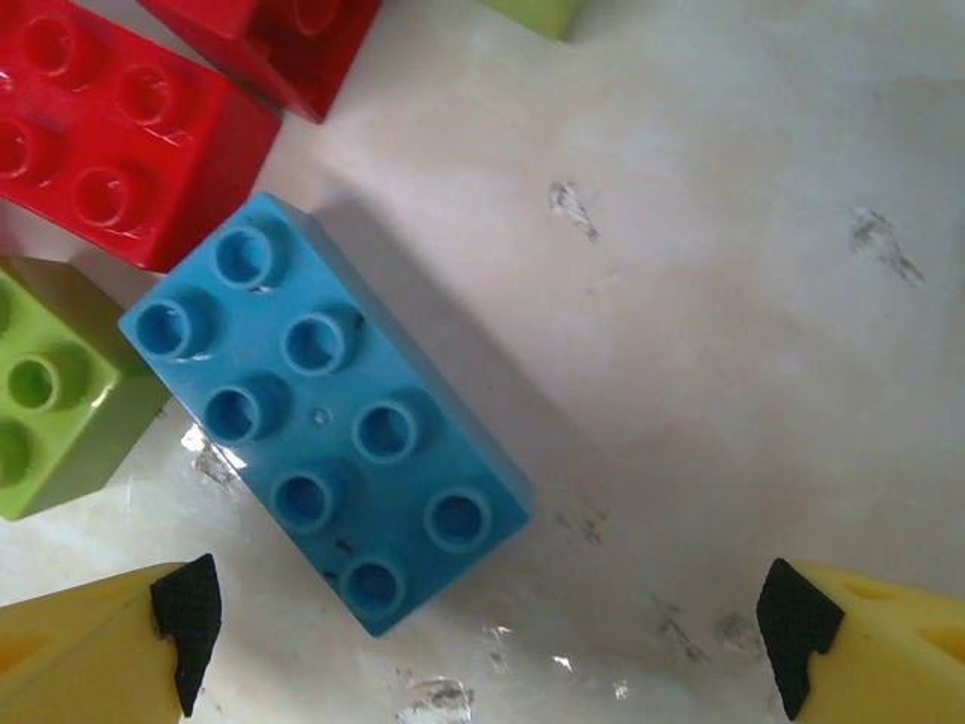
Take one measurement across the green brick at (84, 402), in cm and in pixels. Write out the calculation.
True size ~ 4.0 cm
Endpoints: (84, 278), (84, 493)
Apparent size = 493 - 278 = 215 px
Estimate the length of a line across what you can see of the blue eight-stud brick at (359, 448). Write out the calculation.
True size ~ 6.3 cm
Endpoints: (195, 249), (462, 574)
Apparent size = sqrt((462 - 195)**2 + (574 - 249)**2) = 421 px
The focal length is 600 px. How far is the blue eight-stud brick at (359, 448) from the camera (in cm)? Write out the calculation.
Depth = focal length * true size / apparent size = 600 * 6.3 / 421 = 9.0 cm
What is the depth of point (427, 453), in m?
0.089
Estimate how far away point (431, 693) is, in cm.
11.0
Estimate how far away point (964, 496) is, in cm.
10.1
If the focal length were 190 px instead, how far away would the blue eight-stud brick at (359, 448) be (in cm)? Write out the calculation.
Depth = focal length * true size / apparent size = 190 * 6.3 / 421 = 2.8 cm
